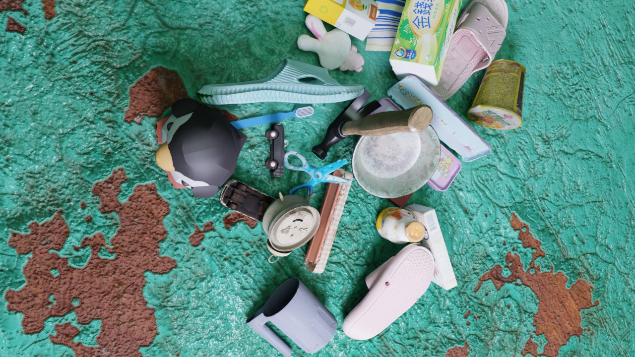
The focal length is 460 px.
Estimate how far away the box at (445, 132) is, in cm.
83.2
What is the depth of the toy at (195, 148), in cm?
66.6
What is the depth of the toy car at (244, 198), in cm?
76.7
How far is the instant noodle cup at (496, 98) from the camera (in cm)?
85.5
